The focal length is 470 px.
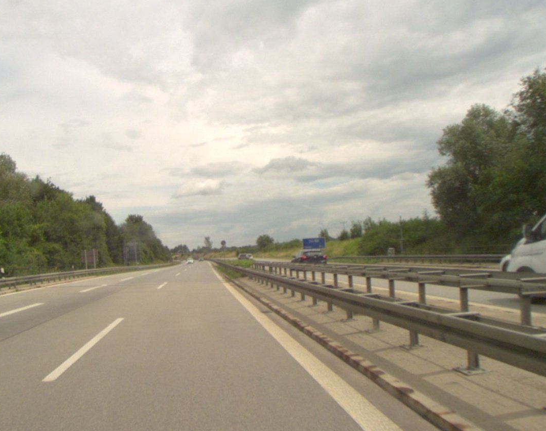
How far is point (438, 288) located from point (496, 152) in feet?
135

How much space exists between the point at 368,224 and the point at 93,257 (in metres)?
45.8

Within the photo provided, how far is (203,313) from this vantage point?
13.2 m

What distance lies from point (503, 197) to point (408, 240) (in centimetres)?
2062

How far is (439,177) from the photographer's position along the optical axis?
44925 mm

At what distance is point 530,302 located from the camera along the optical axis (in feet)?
19.7

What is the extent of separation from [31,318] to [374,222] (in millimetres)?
68519

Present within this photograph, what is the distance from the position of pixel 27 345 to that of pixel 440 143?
48876 millimetres

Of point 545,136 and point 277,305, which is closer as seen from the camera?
point 277,305

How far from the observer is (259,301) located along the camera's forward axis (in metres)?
15.7

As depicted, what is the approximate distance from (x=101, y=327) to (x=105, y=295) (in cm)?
1005

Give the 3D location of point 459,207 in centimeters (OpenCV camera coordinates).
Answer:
(1697, -43, 4860)

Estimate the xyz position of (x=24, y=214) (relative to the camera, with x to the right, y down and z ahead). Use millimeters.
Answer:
(-23960, -142, 41273)

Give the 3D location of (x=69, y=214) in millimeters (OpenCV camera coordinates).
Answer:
(-23529, -145, 49968)

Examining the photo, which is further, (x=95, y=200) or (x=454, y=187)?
(x=95, y=200)

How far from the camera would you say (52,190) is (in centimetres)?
5593

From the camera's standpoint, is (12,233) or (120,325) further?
(12,233)

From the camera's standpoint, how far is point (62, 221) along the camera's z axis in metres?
48.9

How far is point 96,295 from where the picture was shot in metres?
19.7

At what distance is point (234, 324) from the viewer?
10989 millimetres

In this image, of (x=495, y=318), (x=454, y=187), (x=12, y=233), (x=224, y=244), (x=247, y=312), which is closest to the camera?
(x=495, y=318)

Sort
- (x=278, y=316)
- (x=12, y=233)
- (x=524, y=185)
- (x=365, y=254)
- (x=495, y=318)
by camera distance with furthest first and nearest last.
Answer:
(x=365, y=254) > (x=12, y=233) > (x=524, y=185) > (x=278, y=316) > (x=495, y=318)

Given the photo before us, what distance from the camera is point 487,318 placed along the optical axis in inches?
331
